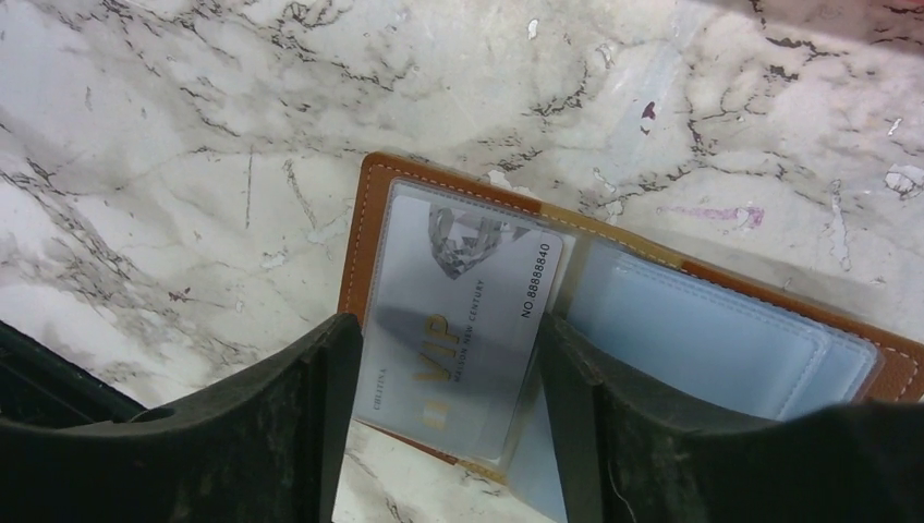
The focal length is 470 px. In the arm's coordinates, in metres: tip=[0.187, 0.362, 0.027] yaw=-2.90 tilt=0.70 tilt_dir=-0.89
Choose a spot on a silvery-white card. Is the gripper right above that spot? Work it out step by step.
Silvery-white card: pixel (466, 264)
Going straight down, the gripper lands at: (448, 324)
Offset right in the picture: about 0.007 m
Offset up in the picture: about 0.022 m
Picture right, in the arm's axes = (cos(yaw), sin(yaw)) = (cos(-2.90), sin(-2.90)) = (-0.971, -0.239)
Picture up, in the arm's axes = (-sin(yaw), cos(yaw)) = (0.239, -0.971)
Move = offset right * picture right + offset up * picture up = 0.007 * (-0.971, -0.239) + 0.022 * (0.239, -0.971) = (-0.002, -0.023) m
New position = tip + move = (0.187, 0.362) + (-0.002, -0.023) = (0.185, 0.339) m
Distance to move = sqrt((-0.002)^2 + (-0.023)^2) = 0.023 m
Lined up (within 0.02 m)? 0.023 >= 0.02, so no
